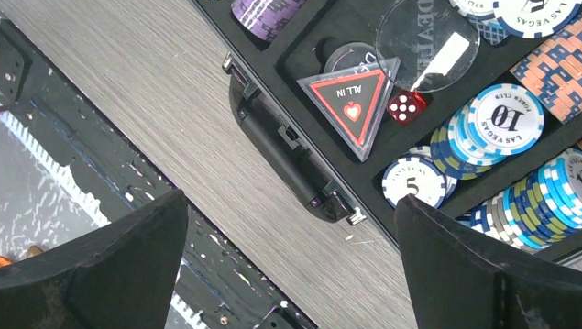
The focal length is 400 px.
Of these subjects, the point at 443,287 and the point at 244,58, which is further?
the point at 244,58

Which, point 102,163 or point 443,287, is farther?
point 102,163

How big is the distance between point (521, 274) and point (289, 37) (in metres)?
0.224

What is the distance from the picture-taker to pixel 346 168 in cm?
26.9

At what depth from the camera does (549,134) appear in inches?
8.21

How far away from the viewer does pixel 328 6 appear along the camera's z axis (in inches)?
10.06

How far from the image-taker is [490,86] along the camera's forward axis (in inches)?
8.77

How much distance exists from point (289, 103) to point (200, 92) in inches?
5.27

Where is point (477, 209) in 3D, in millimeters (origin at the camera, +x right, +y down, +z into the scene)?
(112, 27, 236)

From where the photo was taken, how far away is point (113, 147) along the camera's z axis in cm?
45.1

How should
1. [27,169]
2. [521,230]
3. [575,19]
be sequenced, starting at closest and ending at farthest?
1. [575,19]
2. [521,230]
3. [27,169]

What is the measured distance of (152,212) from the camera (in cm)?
12.0

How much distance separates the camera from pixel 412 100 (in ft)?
0.764

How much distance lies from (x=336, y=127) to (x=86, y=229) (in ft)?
1.281

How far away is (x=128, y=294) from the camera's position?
0.330ft

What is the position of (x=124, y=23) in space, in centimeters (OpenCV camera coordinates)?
(-16.9, -14.4, 40.1)

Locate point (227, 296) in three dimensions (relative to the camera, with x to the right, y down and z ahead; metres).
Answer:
(-0.066, 0.139, 0.422)

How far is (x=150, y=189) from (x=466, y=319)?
401 mm

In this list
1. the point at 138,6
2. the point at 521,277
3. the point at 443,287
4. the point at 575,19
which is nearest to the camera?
the point at 521,277

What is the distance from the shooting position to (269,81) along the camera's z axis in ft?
0.918

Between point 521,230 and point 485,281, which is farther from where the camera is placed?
point 521,230

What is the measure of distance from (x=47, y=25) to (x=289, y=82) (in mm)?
347

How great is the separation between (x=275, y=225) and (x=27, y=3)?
39.4 cm
